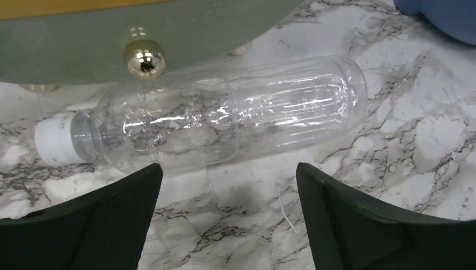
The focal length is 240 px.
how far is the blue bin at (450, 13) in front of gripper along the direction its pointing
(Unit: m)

0.162 m

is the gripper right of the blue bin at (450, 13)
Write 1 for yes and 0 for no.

0

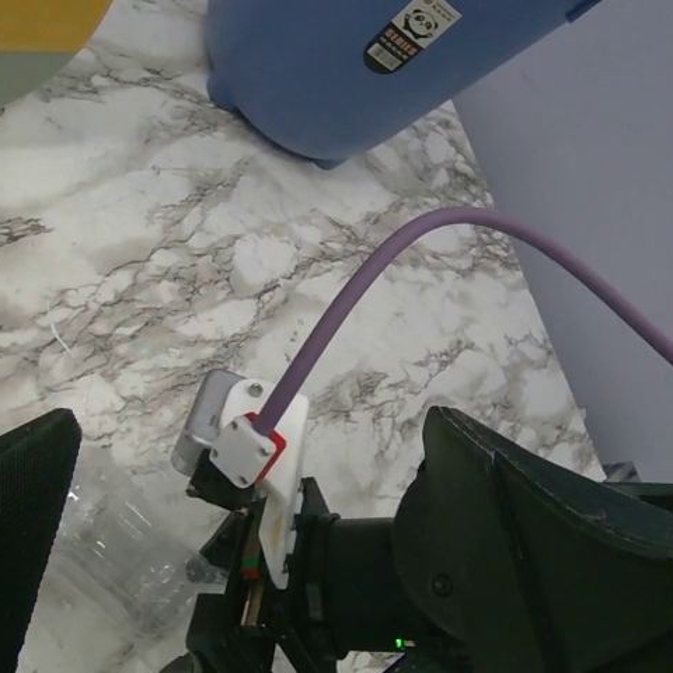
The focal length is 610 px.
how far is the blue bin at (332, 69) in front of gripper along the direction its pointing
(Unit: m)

0.352 m

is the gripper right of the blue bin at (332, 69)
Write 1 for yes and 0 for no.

0

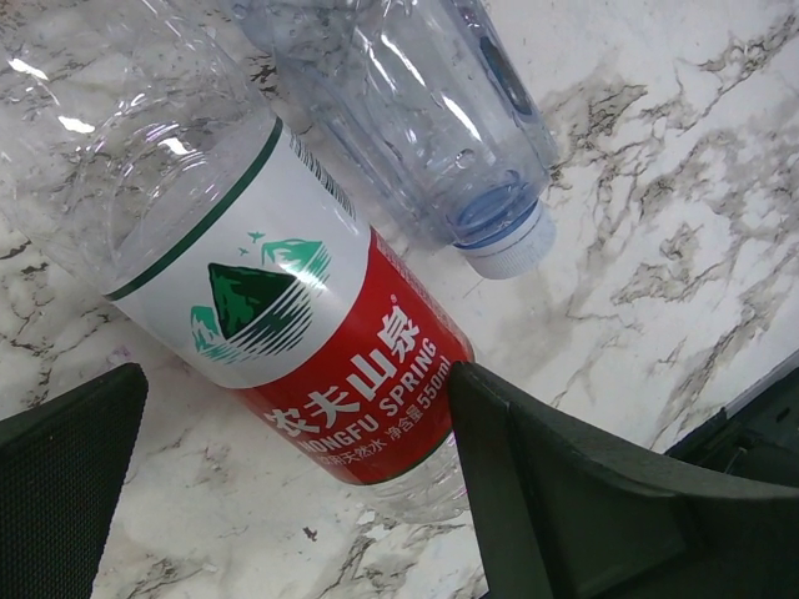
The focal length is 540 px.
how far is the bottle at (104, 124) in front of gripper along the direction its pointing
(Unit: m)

0.059 m

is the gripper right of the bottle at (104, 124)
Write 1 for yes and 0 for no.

1

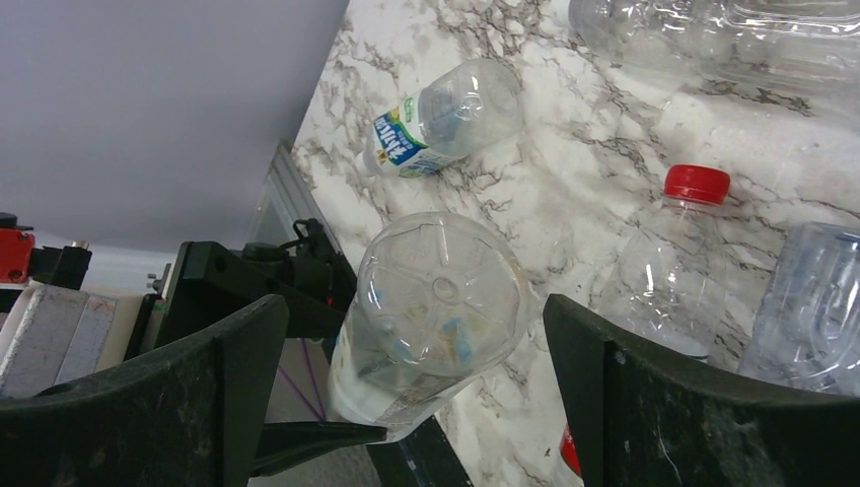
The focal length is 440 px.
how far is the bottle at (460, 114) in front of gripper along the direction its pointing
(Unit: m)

0.232 m

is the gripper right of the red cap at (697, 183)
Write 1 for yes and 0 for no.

0

